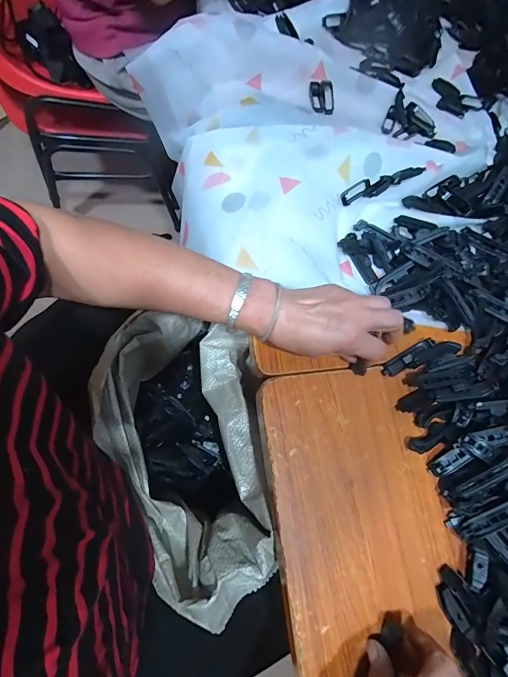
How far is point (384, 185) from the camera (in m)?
0.476
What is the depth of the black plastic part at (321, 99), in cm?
53.5
